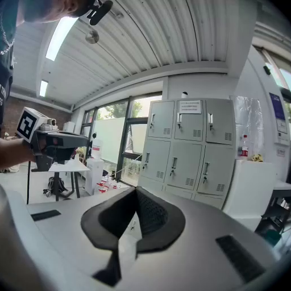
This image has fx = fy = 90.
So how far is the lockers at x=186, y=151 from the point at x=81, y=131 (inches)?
roughly 160.4 inches
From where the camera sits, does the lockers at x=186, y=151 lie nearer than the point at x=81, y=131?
yes
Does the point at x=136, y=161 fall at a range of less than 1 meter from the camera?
no
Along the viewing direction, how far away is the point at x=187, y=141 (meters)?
The camera is 0.781 meters from the point at x=187, y=141.
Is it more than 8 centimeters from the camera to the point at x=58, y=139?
yes
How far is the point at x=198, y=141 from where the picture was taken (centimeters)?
Maybe 73.4 centimeters.
